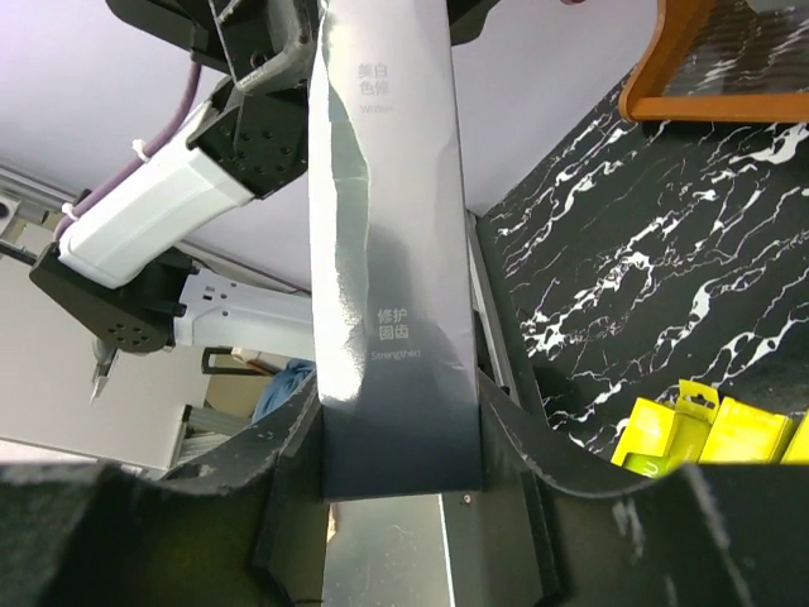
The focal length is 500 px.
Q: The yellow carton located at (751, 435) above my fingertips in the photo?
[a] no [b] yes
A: a
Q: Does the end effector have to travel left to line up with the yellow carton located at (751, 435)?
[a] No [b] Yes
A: a
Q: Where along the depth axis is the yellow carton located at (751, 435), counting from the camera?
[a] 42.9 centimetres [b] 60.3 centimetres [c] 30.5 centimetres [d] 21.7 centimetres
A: c
